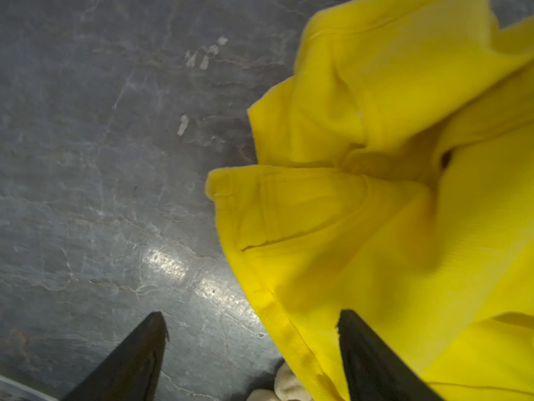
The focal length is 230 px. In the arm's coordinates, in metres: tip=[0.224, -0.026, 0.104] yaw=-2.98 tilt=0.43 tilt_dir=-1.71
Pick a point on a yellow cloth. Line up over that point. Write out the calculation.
Yellow cloth: at (355, 173)
Where the gripper would land: (233, 271)
Error right in the image ≈ 0.080 m
Error up in the image ≈ 0.062 m
Image right, in the arm's axes = (cos(yaw), sin(yaw)) = (cos(-2.98), sin(-2.98)) = (-0.987, -0.161)
Image up, in the arm's axes = (-sin(yaw), cos(yaw)) = (0.161, -0.987)
Move = error right × image right + error up × image up = 0.080 × (-0.987, -0.161) + 0.062 × (0.161, -0.987) = (-0.069, -0.074) m
New position = tip + move = (0.224, -0.026) + (-0.069, -0.074) = (0.155, -0.100) m
Length of the move = √((-0.069)² + (-0.074)²) = 0.101 m
Lined up to begin with (within 0.02 m)? 0.101 ≥ 0.02, so no
